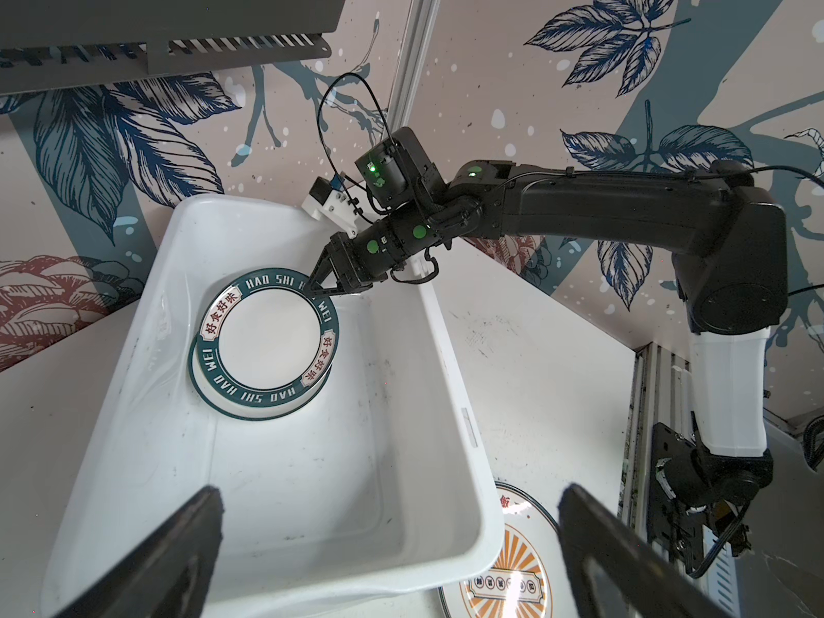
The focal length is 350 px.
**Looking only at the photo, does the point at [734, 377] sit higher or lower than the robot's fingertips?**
Higher

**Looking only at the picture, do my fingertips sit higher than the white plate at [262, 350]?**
No

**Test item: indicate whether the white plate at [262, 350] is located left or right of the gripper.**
left

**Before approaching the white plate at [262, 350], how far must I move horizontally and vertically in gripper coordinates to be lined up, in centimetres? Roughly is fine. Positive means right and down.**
-16, 18

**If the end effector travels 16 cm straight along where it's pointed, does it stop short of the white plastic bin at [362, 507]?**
Yes

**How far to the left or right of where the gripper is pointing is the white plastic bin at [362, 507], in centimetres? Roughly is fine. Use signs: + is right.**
-3

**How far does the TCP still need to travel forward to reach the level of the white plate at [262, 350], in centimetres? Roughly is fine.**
33

